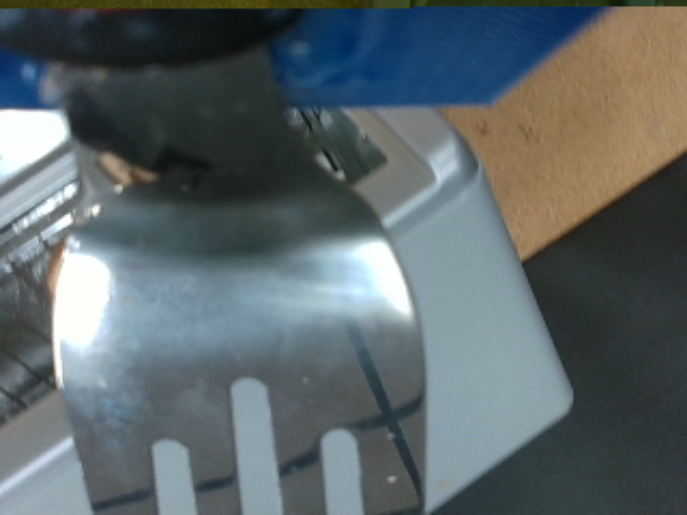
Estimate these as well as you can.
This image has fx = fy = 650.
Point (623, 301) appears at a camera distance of 58.5 cm.
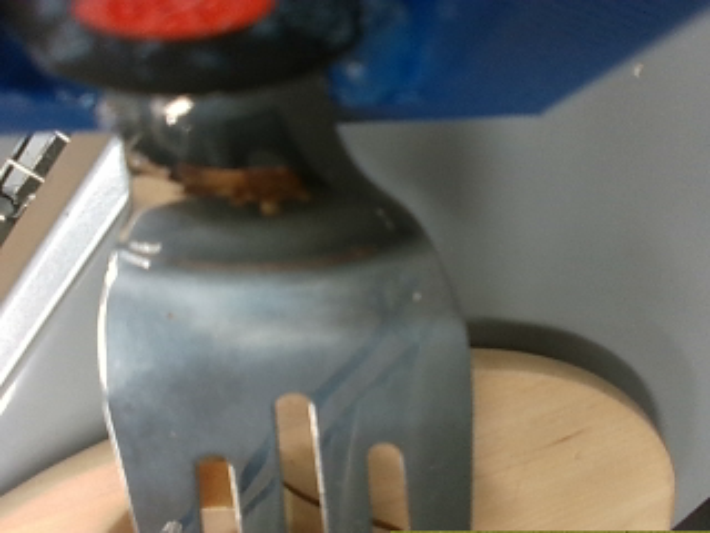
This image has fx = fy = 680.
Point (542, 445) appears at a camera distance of 15.1 cm.
